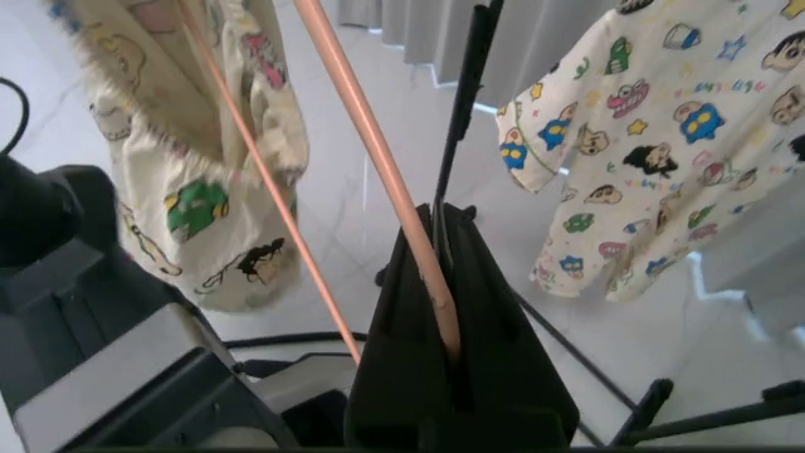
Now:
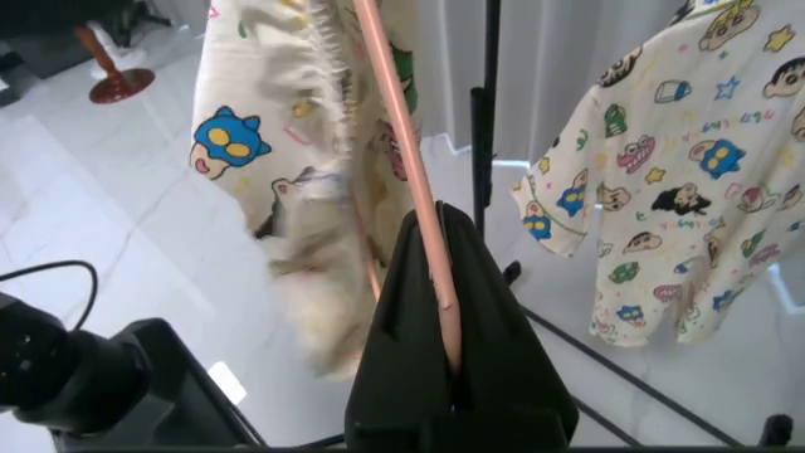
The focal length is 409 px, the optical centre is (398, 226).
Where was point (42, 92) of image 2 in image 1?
out of view
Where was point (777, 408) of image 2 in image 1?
[665, 373]
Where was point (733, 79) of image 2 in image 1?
[742, 40]
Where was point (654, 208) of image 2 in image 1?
[625, 162]
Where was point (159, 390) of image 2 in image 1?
[90, 238]
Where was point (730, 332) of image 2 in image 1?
[646, 306]
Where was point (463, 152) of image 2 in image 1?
[444, 89]
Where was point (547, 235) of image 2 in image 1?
[520, 166]
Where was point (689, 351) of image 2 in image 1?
[608, 316]
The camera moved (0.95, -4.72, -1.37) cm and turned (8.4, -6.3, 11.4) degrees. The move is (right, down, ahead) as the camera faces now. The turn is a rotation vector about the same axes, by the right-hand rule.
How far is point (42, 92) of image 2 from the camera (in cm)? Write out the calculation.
Same point in image 1: out of view, so can't triangulate
Depth ≈ 253.5 cm
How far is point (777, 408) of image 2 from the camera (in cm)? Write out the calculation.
Same point in image 1: (665, 373)
Lens distortion: too large to triangulate
Depth ≈ 94.4 cm
